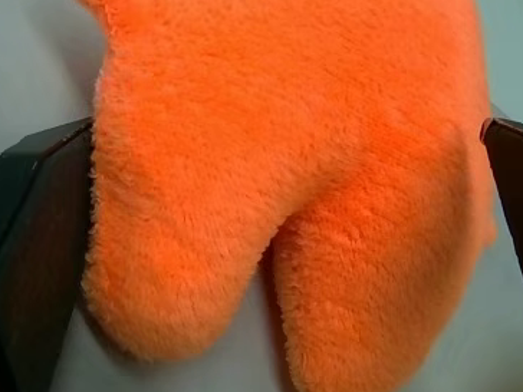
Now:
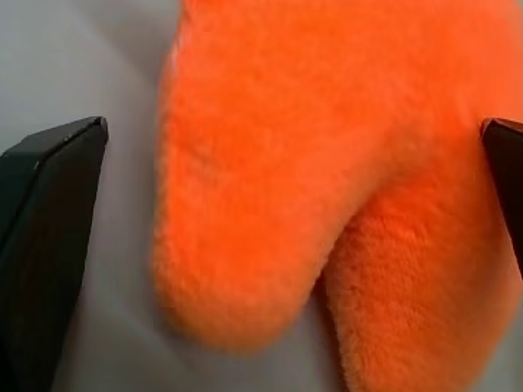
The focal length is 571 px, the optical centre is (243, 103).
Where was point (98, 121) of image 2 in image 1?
moved
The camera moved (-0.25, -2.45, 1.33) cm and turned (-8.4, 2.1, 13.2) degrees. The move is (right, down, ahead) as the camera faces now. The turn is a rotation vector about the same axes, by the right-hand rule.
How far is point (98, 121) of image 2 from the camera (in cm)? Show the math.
Match in image 1: it moved, so can't triangulate
Estimated depth ~ 9.7 cm
